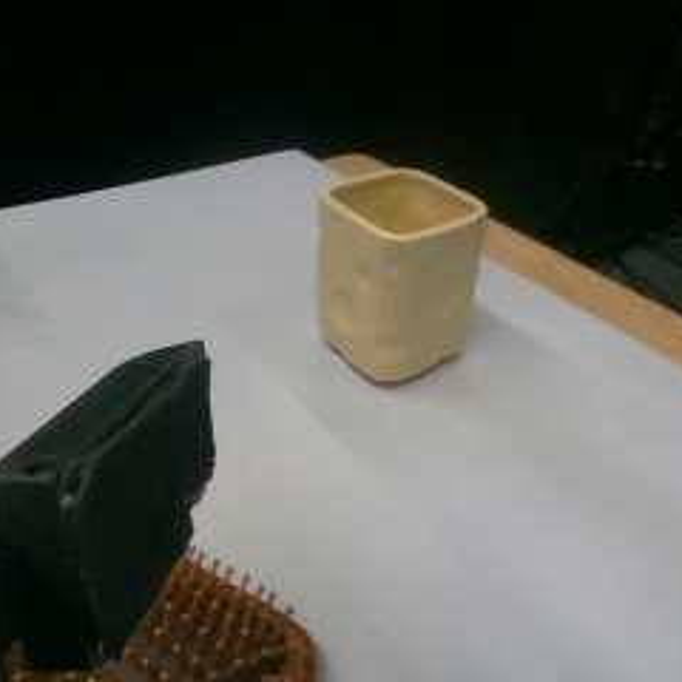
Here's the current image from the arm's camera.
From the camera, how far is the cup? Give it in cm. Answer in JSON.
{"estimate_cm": 34.5}

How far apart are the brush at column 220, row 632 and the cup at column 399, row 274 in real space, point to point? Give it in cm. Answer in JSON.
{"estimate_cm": 19.6}

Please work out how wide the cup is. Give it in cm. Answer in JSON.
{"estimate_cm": 9.7}

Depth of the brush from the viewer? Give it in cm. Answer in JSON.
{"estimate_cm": 24.3}

